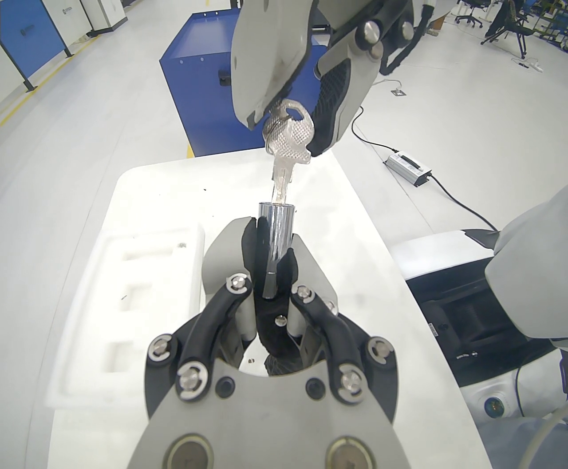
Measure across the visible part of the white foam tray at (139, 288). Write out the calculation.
Actual span ≈ 28.5 cm
Opposite edges: (104, 406), (158, 232)
Apparent span = sqrt((158 - 104)^2 + (406 - 232)^2) = 182 px
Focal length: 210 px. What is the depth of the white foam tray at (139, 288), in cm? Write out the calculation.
Distance = focal length * actual span / apparent span = 210 * 28.5 / 182 = 32.9 cm
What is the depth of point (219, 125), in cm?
61.3
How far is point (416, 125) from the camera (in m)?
1.756
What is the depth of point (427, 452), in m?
0.243
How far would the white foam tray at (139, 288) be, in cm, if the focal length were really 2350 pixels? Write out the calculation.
Distance = focal length * actual span / apparent span = 2350 * 28.5 / 182 = 368.0 cm
